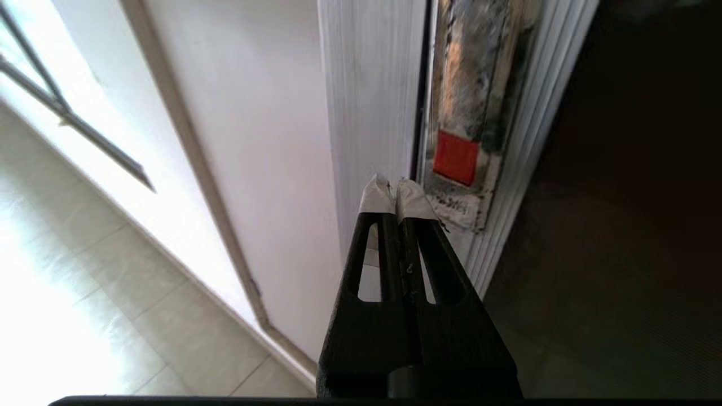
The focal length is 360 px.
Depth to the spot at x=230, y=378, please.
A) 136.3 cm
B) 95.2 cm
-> A
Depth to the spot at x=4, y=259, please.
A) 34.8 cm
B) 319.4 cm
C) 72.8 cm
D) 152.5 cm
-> D
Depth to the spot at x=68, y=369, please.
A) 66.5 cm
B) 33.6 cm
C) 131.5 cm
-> C
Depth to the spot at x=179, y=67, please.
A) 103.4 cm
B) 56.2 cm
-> B
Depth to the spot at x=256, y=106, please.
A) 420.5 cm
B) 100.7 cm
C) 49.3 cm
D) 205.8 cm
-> C
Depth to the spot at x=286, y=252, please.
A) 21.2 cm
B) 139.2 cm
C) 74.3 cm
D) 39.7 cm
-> C
